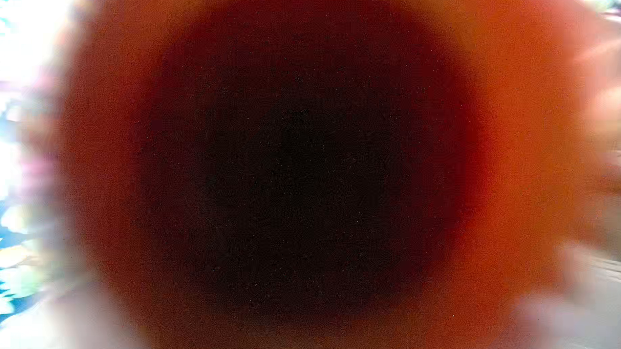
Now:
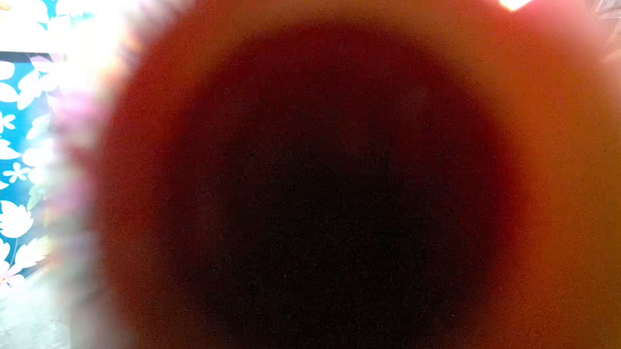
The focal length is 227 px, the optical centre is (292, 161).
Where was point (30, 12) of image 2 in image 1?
hidden
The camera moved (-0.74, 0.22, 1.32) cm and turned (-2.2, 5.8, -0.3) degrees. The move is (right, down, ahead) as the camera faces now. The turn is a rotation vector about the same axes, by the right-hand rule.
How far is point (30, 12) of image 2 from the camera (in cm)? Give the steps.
Match in image 1: hidden, so can't triangulate
Estimated depth ≈ 39.1 cm
